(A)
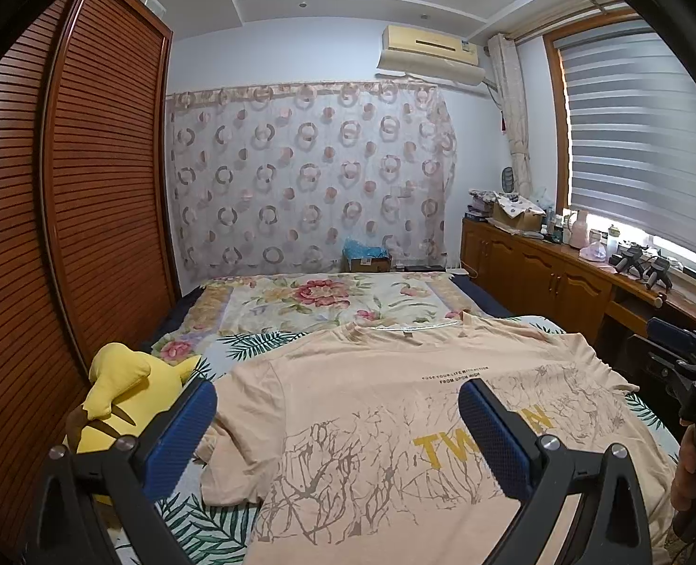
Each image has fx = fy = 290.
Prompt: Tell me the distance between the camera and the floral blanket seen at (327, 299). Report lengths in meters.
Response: Approximately 1.29 m.

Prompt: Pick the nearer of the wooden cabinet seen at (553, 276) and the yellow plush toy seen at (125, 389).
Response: The yellow plush toy.

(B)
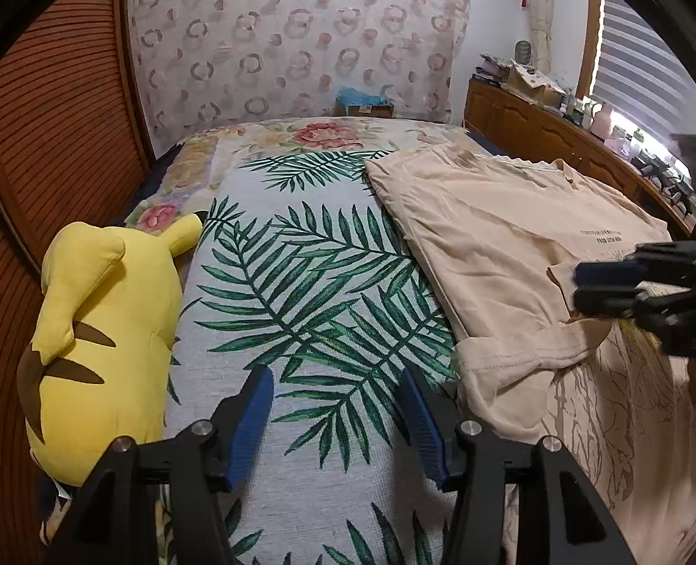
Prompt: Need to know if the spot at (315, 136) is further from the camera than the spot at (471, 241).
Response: Yes.

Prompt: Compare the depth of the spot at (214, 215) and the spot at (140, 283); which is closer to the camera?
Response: The spot at (214, 215).

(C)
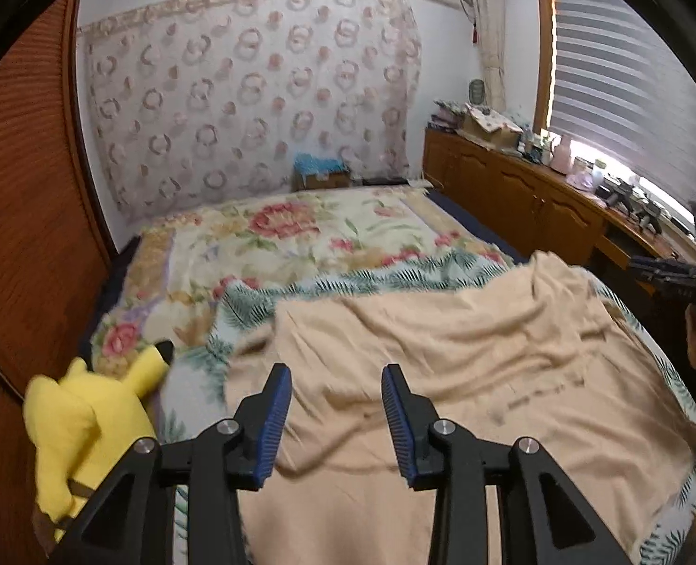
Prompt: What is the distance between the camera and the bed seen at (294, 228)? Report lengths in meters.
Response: Approximately 1.04 m.

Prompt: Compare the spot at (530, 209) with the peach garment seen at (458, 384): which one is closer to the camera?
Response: The peach garment seen at (458, 384).

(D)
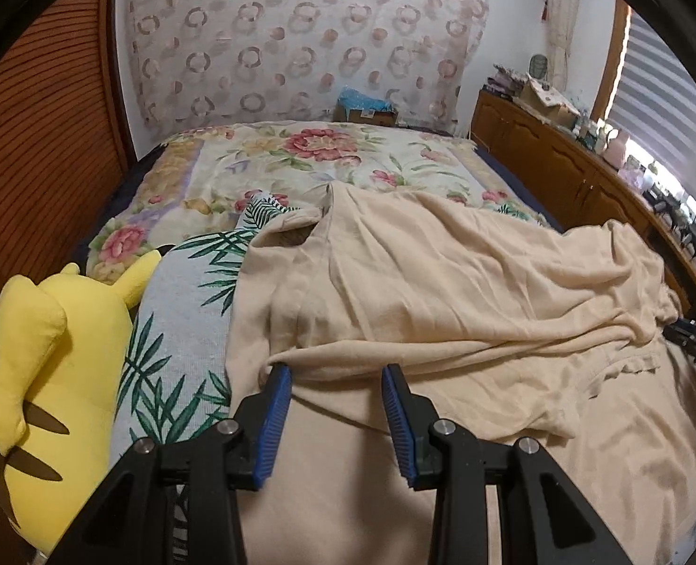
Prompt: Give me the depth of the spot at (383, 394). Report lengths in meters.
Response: Approximately 0.11 m.

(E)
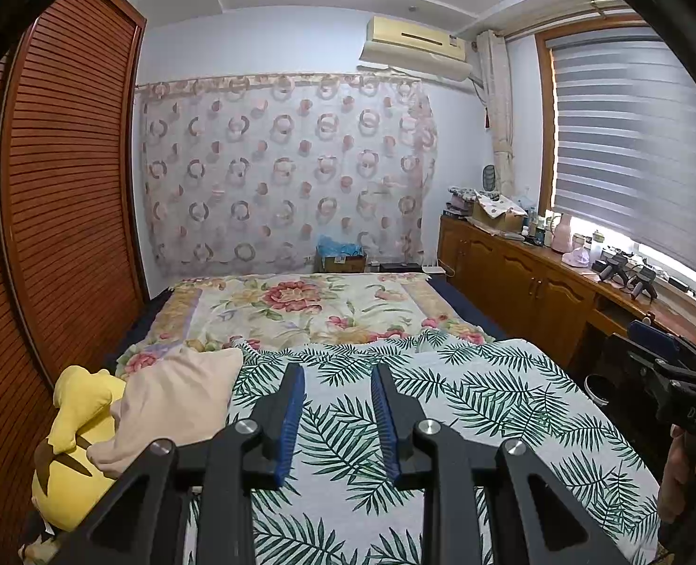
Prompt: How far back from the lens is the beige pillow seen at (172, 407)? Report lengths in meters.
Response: Approximately 0.28 m.

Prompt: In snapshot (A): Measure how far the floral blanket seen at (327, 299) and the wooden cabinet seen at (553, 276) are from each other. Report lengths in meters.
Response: Approximately 1.25 m.

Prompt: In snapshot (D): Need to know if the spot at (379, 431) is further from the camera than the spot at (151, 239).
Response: No.

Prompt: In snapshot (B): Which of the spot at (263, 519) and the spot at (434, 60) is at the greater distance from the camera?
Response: The spot at (434, 60).

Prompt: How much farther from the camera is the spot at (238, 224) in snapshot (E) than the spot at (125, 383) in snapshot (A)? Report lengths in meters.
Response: 1.57 m.

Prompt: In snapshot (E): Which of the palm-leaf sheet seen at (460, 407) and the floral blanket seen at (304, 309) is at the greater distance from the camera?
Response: The floral blanket.

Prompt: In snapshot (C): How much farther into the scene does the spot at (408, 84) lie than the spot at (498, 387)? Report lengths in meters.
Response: Approximately 1.47 m.

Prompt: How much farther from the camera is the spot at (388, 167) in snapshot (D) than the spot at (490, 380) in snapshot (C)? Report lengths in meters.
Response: 0.66 m.

